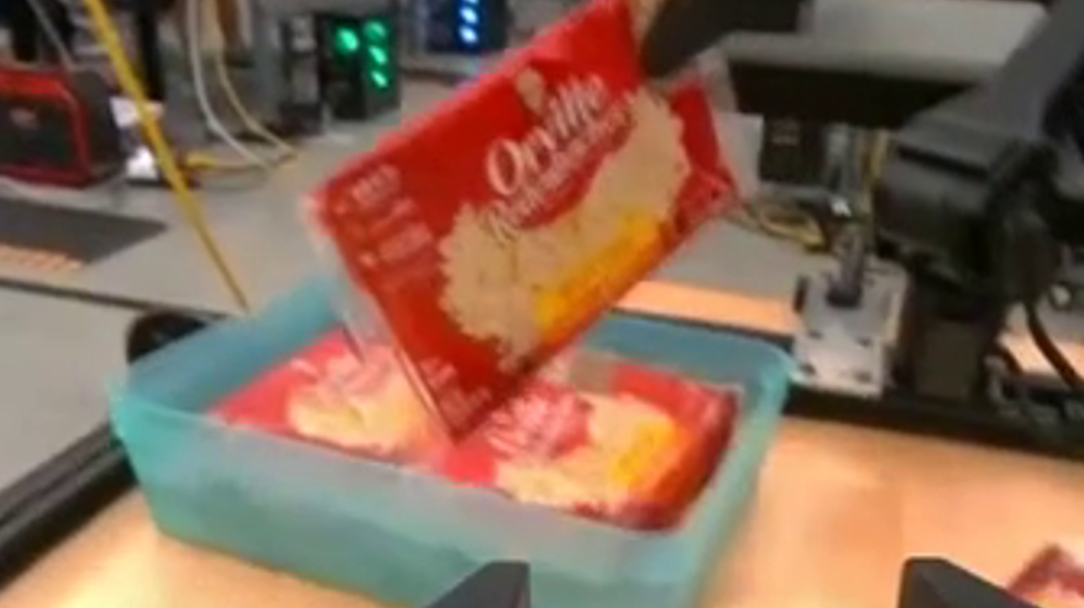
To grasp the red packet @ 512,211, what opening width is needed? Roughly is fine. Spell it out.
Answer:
nine centimetres
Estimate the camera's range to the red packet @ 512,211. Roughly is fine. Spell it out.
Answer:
thirty-four centimetres
